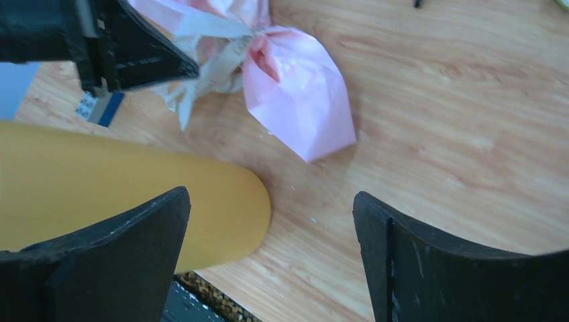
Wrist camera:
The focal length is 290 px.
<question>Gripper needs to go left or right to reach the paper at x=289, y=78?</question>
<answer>Right.</answer>
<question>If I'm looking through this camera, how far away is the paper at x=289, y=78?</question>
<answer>0.313 m.</answer>
